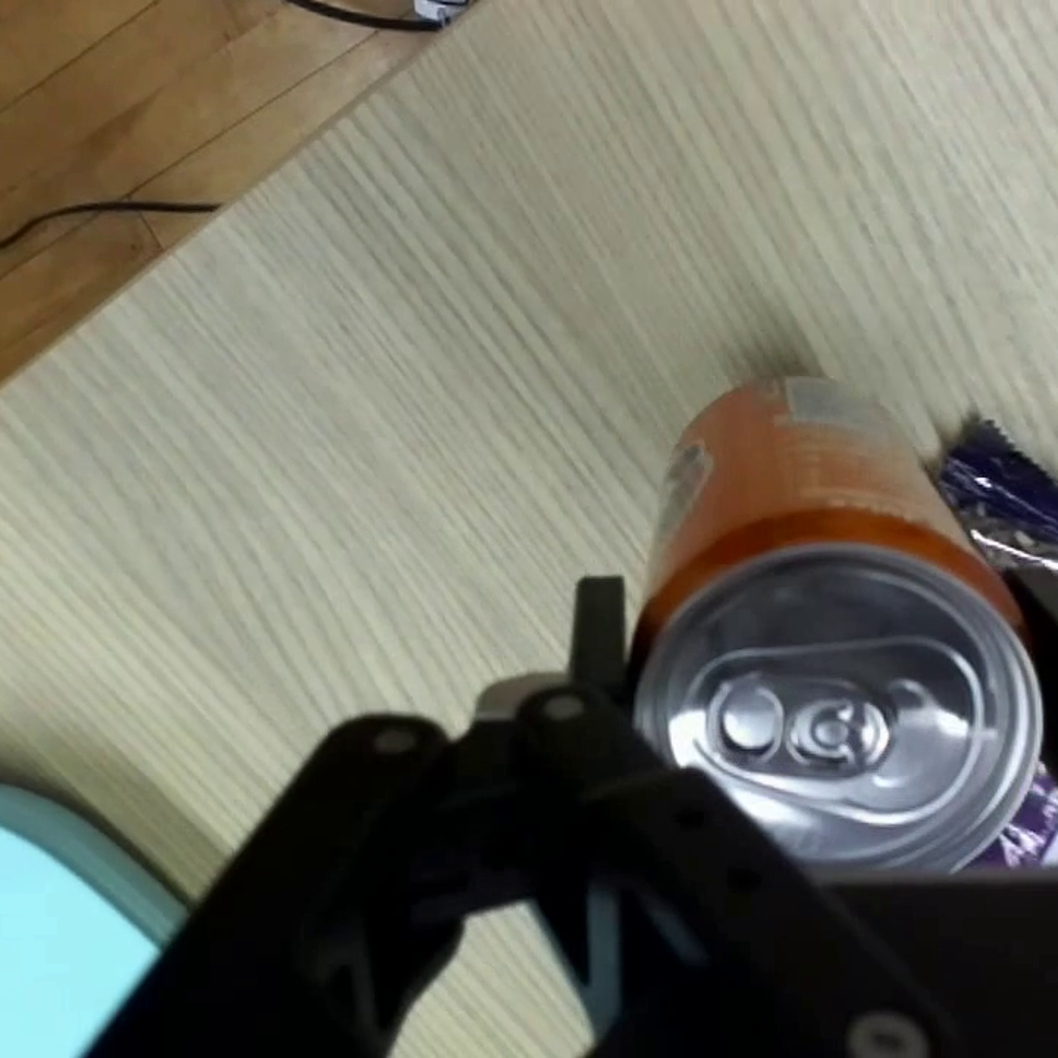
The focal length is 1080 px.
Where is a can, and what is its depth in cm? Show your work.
Location: (835, 673)
Edge pixels: (638, 623), (1019, 623)
Span in the image = 1019 - 638 = 381 px
Physical span ≈ 5.1 cm
Depth = focal length × physical span / span in the image = 1080 × 5.1 / 381 = 14.5 cm
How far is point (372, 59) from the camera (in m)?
0.965
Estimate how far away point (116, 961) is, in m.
0.353
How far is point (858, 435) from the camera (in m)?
0.188
